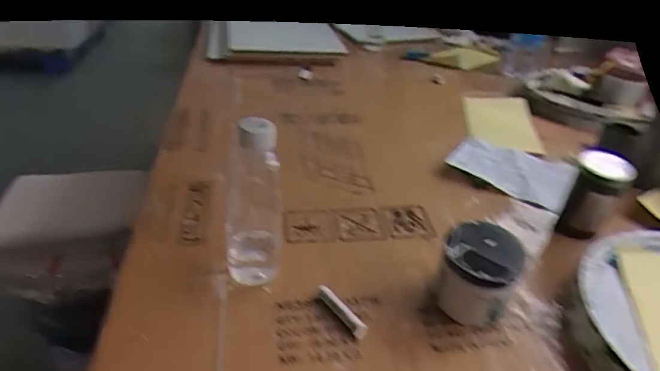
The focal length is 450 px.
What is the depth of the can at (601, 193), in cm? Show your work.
Edge pixels: (609, 151), (582, 239)
True span ~ 11.8 cm
Apparent span = sqrt((609 - 582)**2 + (239 - 151)**2) = 92 px
Distance from the camera = focal length * true span / apparent span = 450 * 11.8 / 92 = 57.7 cm
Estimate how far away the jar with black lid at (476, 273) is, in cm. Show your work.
Edge pixels: (480, 220), (480, 326)
True span ~ 11.3 cm
Apparent span = 326 - 220 = 106 px
Distance from the camera = focal length * true span / apparent span = 450 * 11.3 / 106 = 48.0 cm
